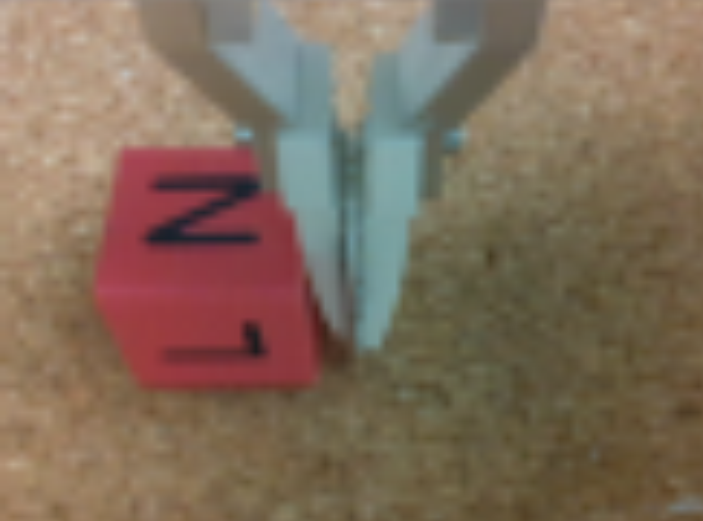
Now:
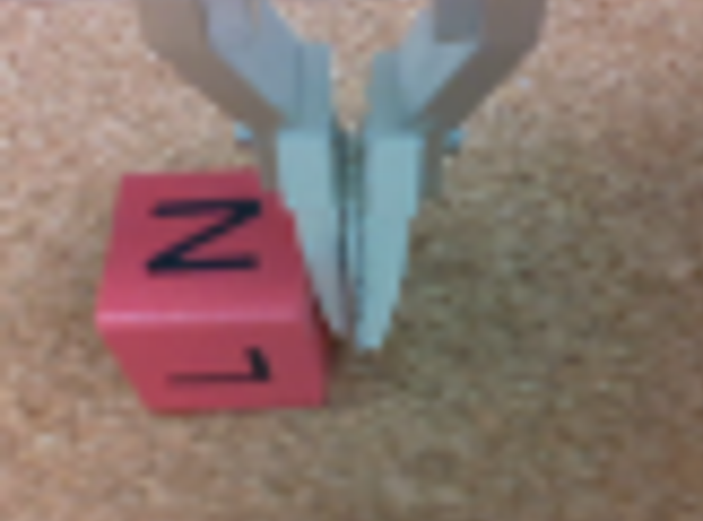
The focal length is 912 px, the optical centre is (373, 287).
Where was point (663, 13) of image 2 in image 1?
[354, 20]
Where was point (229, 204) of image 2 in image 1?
moved
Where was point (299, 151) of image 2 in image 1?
moved
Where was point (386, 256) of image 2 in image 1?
moved
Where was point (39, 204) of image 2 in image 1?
out of view
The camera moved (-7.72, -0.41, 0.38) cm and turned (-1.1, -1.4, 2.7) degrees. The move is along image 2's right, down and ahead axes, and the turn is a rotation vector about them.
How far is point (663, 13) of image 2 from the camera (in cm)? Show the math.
In image 1: (354, 20)
Lens distortion: small
Without the rotation = (354, 20) rotated by (1.1, 1.4, -2.7) degrees = (363, 2)
Disparity in x = 363 - 663 = -300 px
Pixels from centre = 363 - 373 = -10 px
Depth = (focal length × move right - pixels from centre × move ahead) / disparity = (912 × (-7.72) - (-10) × 0.38) / (-300) = (-7040.64 - (-3.8)) / (-300) = -7036.84 / (-300) = 23.5 cm
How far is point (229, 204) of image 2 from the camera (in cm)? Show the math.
In image 1: it moved, so can't triangulate
Depth by eye ≈ 17.9 cm
